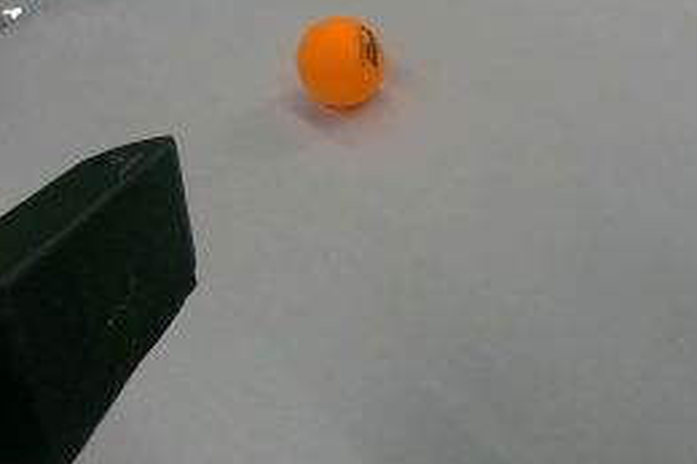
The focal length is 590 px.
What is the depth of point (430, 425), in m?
0.17
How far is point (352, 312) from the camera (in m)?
0.20
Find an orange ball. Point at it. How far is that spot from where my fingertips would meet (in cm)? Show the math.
Where the fingertips would meet: pixel (482, 199), depth ≈ 11.2 cm
Orange ball: pixel (339, 46), depth ≈ 25.1 cm
Ahead = object depth - fingertip depth = 25.1 - 11.2 = 13.9 cm
Right of the fingertips ≈ -5.1 cm
Down from the fingertips ≈ -5.8 cm
Total distance = √(ahead² + right² + down²) = √(13.9² + (-5.1)² + (-5.8)²) = 15.9 cm
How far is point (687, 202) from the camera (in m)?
0.23
